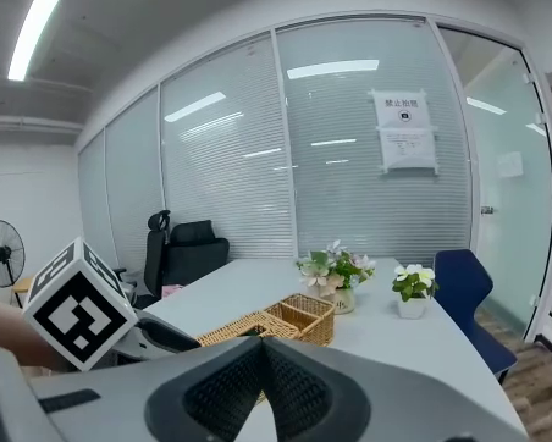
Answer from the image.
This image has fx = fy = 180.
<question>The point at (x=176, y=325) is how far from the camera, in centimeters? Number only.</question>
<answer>45.4</answer>
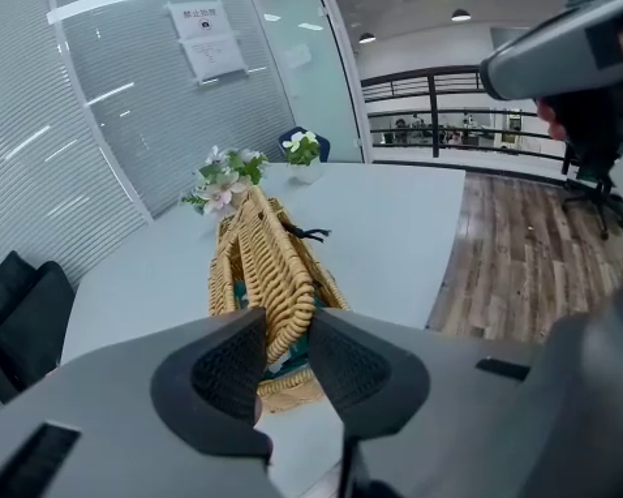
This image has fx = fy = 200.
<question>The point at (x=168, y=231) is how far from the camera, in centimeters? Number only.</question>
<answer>59.3</answer>
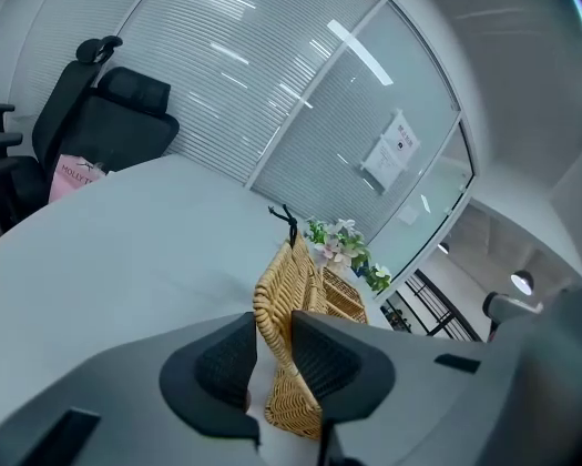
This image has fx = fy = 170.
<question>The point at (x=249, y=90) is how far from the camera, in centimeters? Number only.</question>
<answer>64.4</answer>
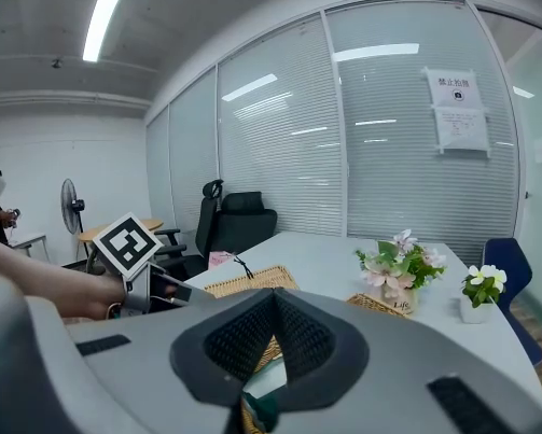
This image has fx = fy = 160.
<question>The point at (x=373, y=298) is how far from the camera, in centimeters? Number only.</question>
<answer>29.1</answer>
